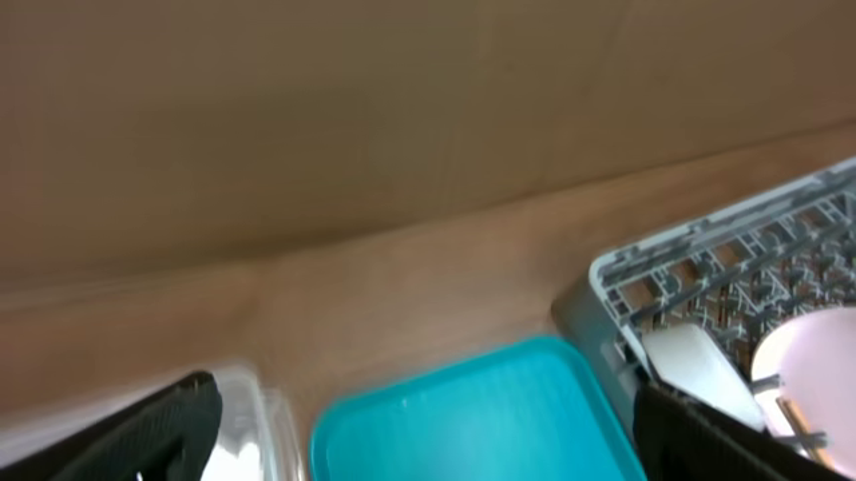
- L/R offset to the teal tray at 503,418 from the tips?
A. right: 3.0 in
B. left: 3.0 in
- A
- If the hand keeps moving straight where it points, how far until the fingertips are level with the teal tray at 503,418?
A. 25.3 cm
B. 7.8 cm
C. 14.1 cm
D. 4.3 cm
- A
